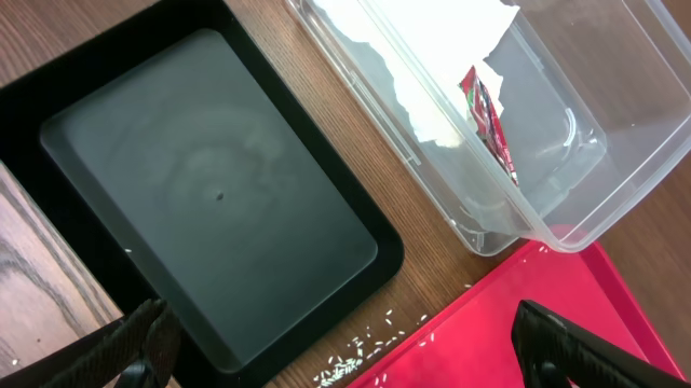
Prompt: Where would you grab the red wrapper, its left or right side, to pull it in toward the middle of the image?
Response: left

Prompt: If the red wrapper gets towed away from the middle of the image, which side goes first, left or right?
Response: right

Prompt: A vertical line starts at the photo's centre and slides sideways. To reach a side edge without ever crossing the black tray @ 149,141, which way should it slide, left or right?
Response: right

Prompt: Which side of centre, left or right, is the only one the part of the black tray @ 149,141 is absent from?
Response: right

